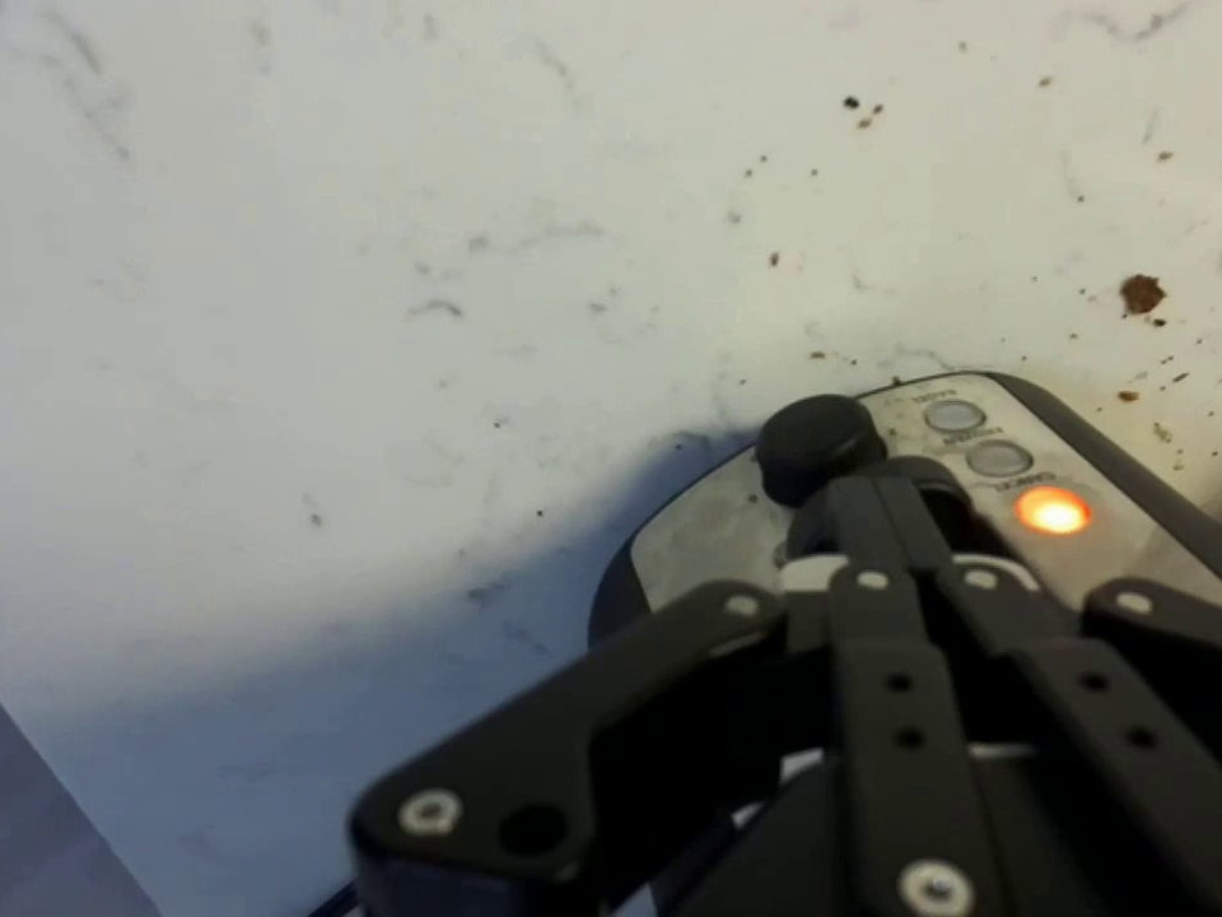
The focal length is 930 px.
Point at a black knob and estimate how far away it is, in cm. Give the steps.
Position in the image: (821, 443)
Opposite edges: (762, 473), (868, 413)
Apparent size = √((868 − 762)² + (473 − 413)²) = 122 px
Real size ≈ 2.7 cm
Distance from the camera = focal length × real size / apparent size = 930 × 2.7 / 122 = 20.6 cm
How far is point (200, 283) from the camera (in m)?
0.196
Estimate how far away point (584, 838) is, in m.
0.092
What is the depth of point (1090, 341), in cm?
26.5
